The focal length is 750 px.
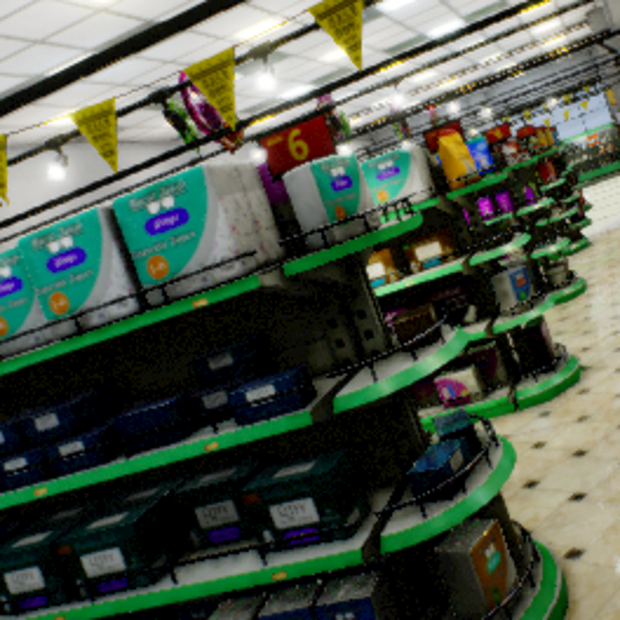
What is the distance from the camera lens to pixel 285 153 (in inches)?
135

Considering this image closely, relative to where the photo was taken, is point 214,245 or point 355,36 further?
point 214,245

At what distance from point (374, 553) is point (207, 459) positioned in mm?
1153

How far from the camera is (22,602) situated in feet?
13.0

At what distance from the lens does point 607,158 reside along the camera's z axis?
27.5 m

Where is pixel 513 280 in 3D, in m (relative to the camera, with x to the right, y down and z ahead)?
(1.77, -0.27, 6.28)

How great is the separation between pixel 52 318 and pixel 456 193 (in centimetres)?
368

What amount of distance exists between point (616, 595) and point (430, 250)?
143 inches

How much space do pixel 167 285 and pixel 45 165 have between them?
11227 millimetres

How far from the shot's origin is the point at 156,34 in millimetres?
2837

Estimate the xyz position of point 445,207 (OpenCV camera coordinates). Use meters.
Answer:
(1.18, -0.90, 6.29)

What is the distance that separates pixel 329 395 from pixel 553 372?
3748 mm

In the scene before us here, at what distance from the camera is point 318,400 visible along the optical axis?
318cm

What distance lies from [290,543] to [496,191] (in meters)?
7.61

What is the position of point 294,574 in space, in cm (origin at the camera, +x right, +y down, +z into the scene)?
(-4, 107, 325)

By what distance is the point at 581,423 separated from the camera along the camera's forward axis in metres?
5.48

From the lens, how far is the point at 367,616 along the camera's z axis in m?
3.26

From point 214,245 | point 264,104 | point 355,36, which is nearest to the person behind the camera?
point 355,36

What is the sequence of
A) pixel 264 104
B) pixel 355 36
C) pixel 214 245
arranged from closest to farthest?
pixel 355 36, pixel 214 245, pixel 264 104

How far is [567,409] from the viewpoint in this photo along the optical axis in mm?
5864

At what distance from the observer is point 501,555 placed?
11.1 feet
